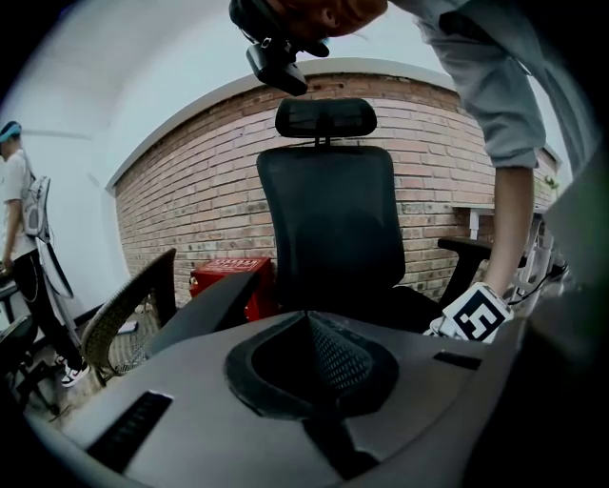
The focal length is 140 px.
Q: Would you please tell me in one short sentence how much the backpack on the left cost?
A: I'm sorry, but I can't tell its price from the photo.
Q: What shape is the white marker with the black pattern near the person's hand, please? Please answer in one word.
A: Square
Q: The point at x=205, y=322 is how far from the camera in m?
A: About 0.146m.
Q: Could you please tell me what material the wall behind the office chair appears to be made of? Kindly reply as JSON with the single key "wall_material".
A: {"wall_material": "brick"}
